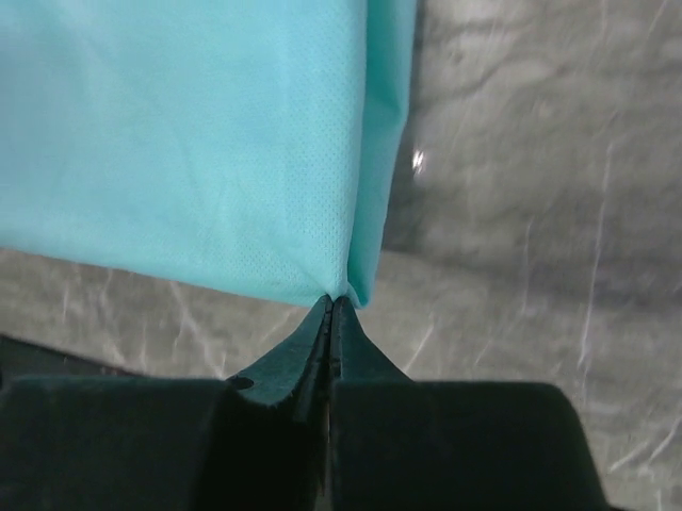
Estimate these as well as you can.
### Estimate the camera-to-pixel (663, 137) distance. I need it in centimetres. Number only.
12.3

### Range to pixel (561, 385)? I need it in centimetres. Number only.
17.4

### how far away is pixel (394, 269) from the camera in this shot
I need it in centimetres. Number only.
17.8

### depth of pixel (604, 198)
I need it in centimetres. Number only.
13.6

